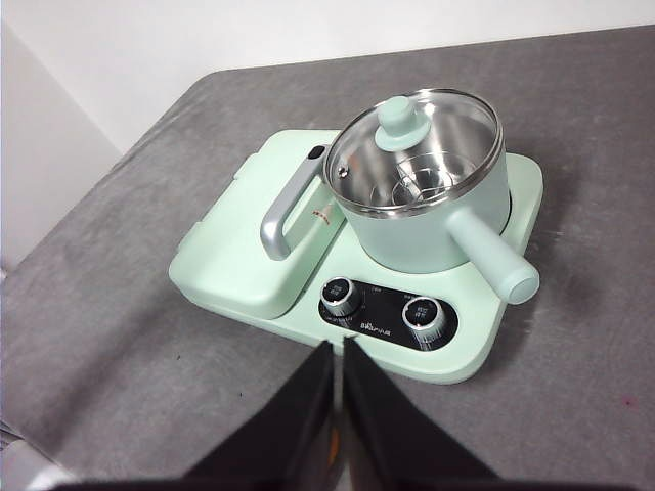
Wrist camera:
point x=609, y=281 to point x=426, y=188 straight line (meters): 0.186
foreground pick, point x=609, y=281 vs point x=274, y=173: point x=609, y=281
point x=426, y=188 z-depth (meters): 0.400
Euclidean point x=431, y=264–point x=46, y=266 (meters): 0.684
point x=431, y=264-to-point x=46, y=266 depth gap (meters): 0.372
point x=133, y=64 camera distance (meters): 1.202
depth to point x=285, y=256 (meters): 0.454
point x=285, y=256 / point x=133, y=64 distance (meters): 1.005
